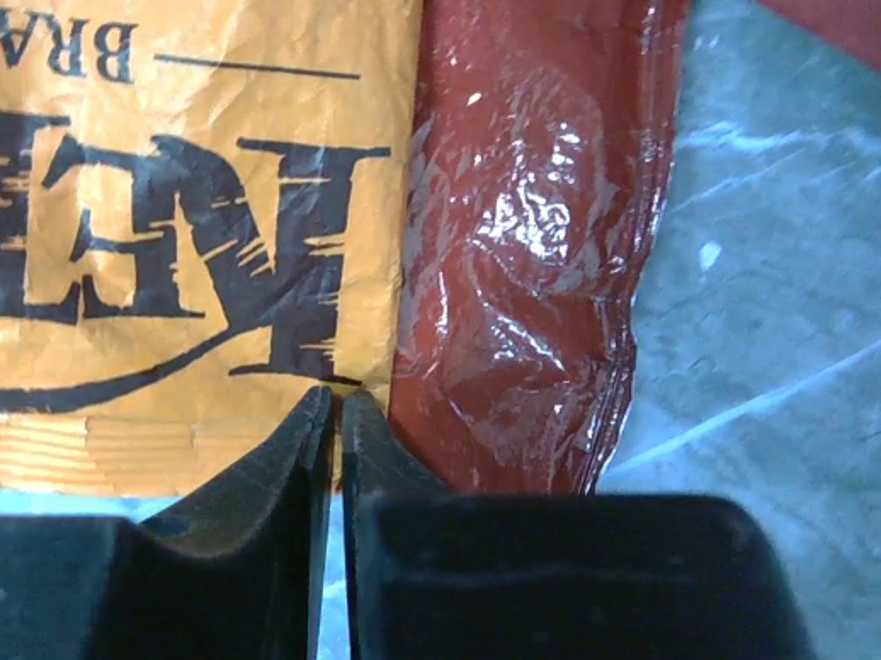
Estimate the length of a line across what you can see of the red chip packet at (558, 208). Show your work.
Real size ≈ 5.0 cm
Edge pixels: (413, 191), (658, 220)
Size in the image = √((658 - 413)² + (220 - 191)²) = 247 px
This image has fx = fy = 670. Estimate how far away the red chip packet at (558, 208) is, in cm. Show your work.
Depth = focal length · real size / size in the image = 670 · 5.0 / 247 = 13.6 cm
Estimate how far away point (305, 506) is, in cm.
8.3
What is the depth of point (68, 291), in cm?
13.2
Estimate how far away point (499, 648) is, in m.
0.030
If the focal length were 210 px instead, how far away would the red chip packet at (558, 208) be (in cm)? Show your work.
Depth = focal length · real size / size in the image = 210 · 5.0 / 247 = 4.3 cm
